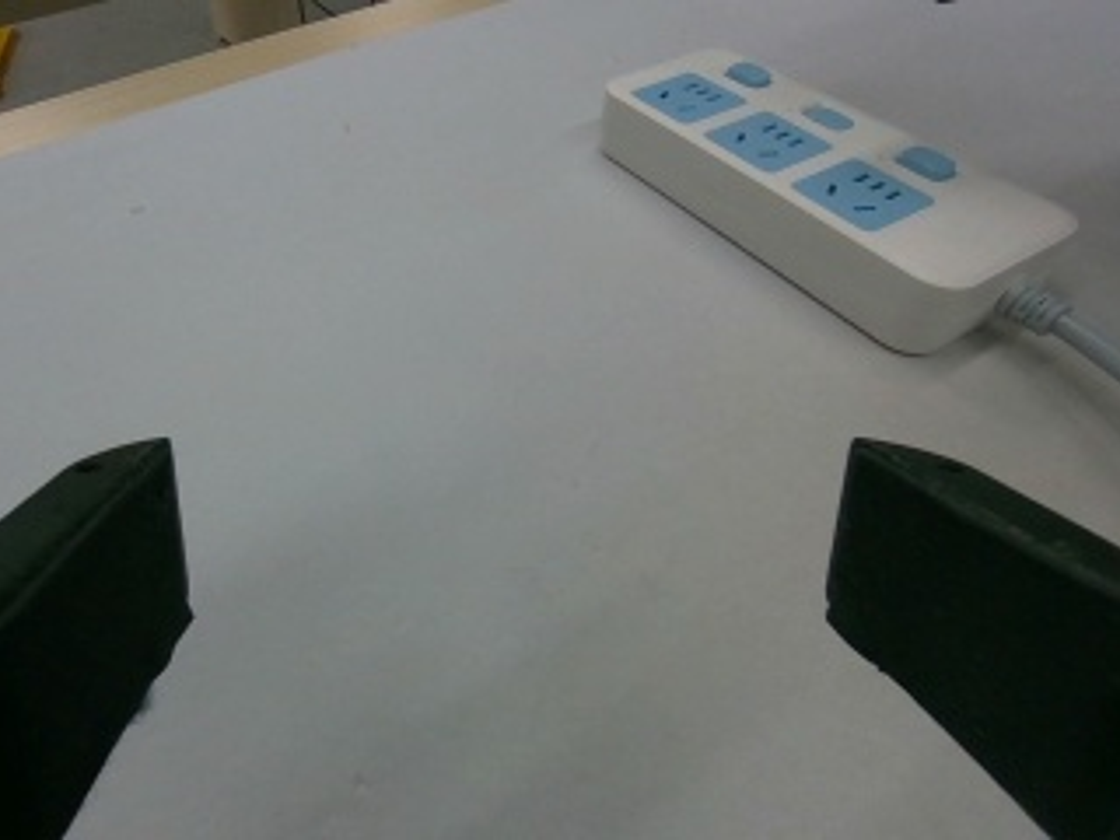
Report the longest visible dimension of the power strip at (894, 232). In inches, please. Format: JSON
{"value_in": 6.4}
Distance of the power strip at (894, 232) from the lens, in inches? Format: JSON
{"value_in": 9.5}
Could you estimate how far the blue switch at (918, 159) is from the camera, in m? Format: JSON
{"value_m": 0.267}
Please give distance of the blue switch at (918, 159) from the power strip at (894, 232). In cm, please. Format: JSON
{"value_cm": 4.8}
